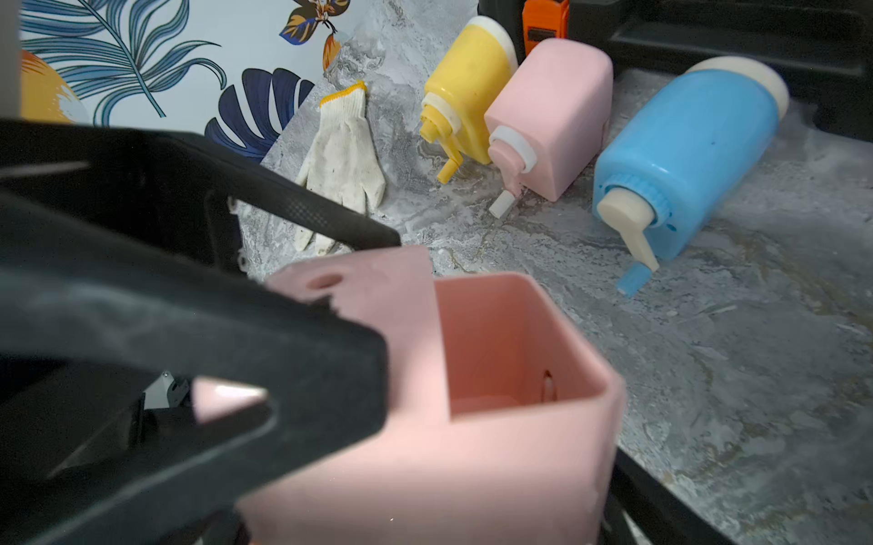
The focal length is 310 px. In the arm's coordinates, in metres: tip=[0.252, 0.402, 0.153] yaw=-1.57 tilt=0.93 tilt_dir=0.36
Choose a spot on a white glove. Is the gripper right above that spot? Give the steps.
White glove: pixel (341, 173)
Going straight down, the gripper lands at: (510, 420)
Error right in the picture ≈ -0.168 m
Error up in the picture ≈ 0.240 m
Picture right, in the arm's axes = (cos(yaw), sin(yaw)) = (cos(-1.57), sin(-1.57)) = (0.001, -1.000)
Picture up, in the arm's axes = (-sin(yaw), cos(yaw)) = (1.000, 0.001)
Move = error right * picture right + error up * picture up = -0.168 * (0.001, -1.000) + 0.240 * (1.000, 0.001) = (0.240, 0.168) m
Goal = tip + move = (0.252, 0.402) + (0.240, 0.168) = (0.492, 0.570) m
Distance to move = sqrt(0.240^2 + 0.168^2) = 0.293 m
Lined up (within 0.02 m)? 0.293 >= 0.02, so no
